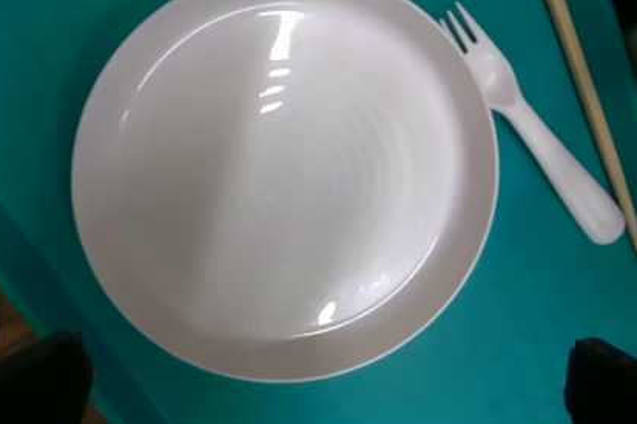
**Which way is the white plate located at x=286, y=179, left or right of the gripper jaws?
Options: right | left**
left

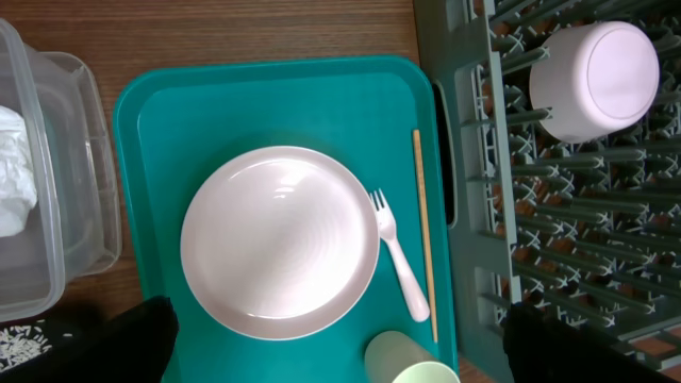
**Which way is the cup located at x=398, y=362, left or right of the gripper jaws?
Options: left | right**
right

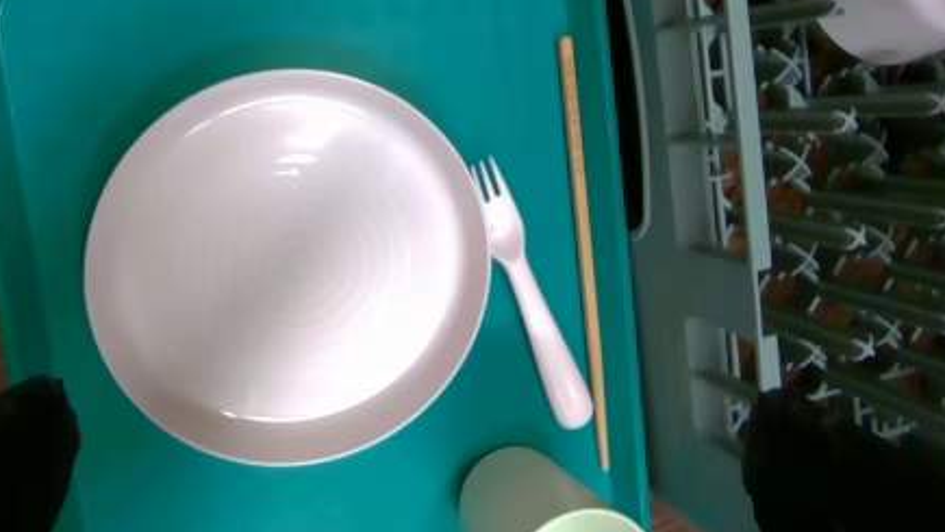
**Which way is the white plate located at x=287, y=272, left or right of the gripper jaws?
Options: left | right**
left

